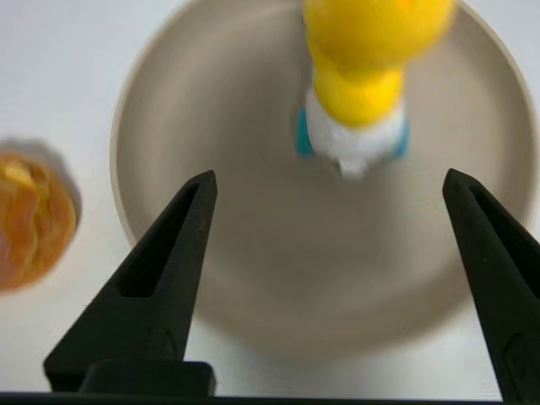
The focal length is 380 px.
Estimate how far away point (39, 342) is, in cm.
20.5
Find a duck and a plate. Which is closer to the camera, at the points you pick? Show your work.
Duck: at (363, 85), depth ≈ 14.8 cm
Plate: at (246, 265), depth ≈ 20.9 cm
Comparison: 14.8 < 20.9
Closer: duck
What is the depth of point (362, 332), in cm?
19.1
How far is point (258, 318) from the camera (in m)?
0.195
